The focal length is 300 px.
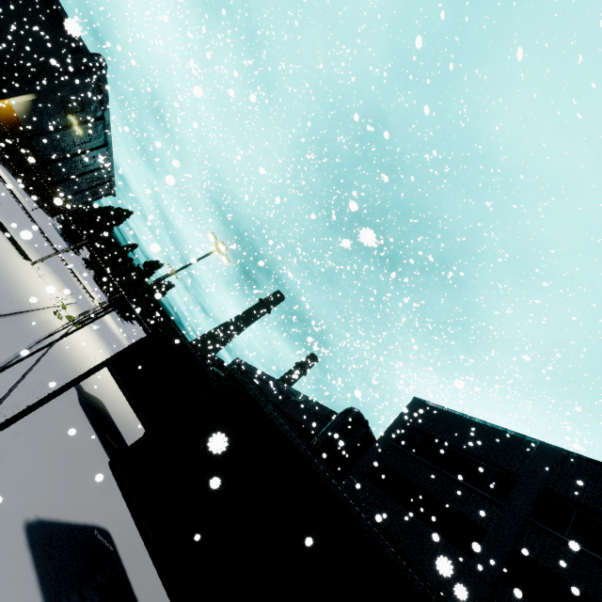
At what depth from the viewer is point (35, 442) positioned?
6.59 m

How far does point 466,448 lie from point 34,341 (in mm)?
21422

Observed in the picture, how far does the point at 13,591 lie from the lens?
396 centimetres

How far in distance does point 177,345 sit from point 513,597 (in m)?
16.3

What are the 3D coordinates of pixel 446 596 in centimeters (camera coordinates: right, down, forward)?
(606, 1233, 1255)

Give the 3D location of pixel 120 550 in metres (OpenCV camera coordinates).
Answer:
(-4.10, 5.68, 6.85)

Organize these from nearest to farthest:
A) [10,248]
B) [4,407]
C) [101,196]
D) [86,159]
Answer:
1. [4,407]
2. [86,159]
3. [10,248]
4. [101,196]

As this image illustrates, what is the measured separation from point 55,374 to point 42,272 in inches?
476

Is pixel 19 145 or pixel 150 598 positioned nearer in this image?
pixel 150 598

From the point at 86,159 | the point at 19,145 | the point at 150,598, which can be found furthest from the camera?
the point at 19,145

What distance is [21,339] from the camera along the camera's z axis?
922cm

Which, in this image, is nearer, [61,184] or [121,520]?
[121,520]

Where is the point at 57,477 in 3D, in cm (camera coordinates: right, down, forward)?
(-525, 381, 650)

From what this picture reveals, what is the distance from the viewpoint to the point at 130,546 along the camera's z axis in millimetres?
7352

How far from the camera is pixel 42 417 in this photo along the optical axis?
7.61 meters

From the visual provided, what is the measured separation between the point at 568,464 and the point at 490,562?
21.4 feet

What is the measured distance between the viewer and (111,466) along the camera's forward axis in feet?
17.5

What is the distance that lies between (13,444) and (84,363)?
9.16 meters

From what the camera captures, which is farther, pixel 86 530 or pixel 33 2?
pixel 33 2

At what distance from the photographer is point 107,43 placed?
1170cm

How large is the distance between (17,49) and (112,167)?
3044 cm

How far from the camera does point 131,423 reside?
1504cm

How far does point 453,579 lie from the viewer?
12.9m
